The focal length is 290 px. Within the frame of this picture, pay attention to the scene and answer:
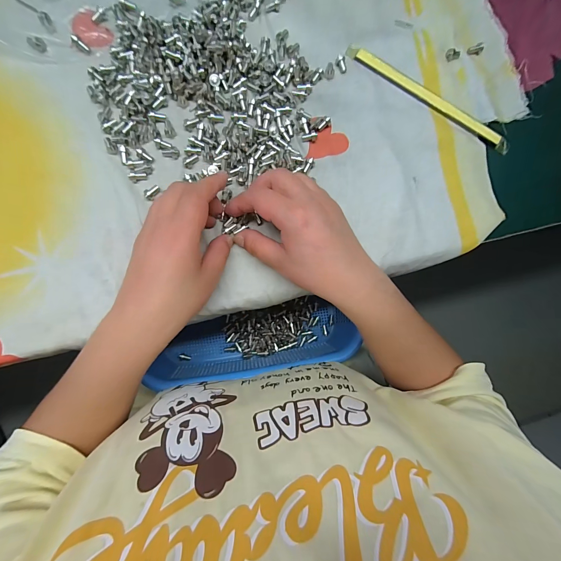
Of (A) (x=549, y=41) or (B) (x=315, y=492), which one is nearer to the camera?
(B) (x=315, y=492)

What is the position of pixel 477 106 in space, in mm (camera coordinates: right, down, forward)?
(211, -187, 316)

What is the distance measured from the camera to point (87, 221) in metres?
0.267

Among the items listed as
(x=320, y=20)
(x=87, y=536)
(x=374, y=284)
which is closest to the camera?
(x=87, y=536)

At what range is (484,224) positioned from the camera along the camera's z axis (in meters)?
0.307

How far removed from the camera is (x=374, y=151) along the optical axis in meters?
0.300

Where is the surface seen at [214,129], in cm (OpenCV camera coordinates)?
(-6.3, -14.4, 28.1)

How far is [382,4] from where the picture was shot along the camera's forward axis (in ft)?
1.025

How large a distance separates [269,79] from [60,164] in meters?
0.212

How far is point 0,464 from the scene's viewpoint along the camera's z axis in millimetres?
234

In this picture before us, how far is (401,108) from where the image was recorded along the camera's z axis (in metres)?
0.304

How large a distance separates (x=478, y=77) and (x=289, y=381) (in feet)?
1.245

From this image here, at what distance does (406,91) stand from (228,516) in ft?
1.310

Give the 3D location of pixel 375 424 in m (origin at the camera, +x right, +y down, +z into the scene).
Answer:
(0.073, 0.109, 0.224)

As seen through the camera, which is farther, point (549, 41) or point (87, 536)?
point (549, 41)

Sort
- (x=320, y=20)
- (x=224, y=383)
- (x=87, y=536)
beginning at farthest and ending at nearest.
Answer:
(x=320, y=20) → (x=224, y=383) → (x=87, y=536)

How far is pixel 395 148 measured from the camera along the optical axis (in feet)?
0.985

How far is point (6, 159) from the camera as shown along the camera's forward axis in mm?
261

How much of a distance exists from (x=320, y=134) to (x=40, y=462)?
369mm

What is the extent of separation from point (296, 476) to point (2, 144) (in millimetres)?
366

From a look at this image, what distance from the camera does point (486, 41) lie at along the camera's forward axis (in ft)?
1.057

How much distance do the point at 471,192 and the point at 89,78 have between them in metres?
0.393
